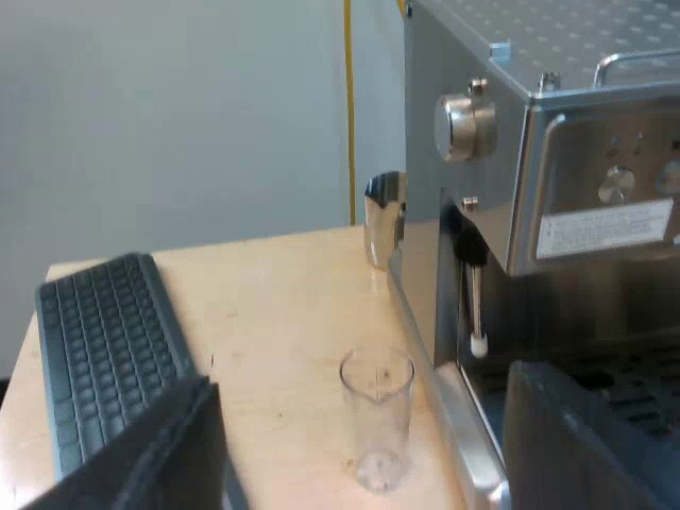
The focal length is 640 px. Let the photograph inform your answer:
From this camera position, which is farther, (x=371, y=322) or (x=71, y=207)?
(x=71, y=207)

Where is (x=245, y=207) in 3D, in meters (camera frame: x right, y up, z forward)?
(-0.177, 0.110, 1.110)

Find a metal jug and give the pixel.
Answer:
[383,217]

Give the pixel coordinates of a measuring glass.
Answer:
(376, 417)

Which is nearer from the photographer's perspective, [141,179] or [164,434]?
[164,434]

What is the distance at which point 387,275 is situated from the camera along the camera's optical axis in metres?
0.683

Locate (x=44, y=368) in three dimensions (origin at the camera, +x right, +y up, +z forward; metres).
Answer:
(-0.290, -0.092, 0.619)

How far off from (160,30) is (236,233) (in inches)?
13.94

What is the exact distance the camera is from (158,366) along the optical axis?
1.969 ft

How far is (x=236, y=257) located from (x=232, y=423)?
25.6cm

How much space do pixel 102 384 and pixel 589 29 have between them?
0.487 metres

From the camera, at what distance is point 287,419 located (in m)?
0.562

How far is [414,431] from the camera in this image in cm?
54.4

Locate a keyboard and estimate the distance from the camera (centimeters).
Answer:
(106, 344), 63.3 centimeters

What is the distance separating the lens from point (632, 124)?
0.966 feet

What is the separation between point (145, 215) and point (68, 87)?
0.229m

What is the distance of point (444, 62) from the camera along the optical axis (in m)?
0.398

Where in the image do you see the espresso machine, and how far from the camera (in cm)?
[553, 138], 29.2 cm

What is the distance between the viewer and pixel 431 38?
418 millimetres

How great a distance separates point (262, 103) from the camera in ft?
3.329
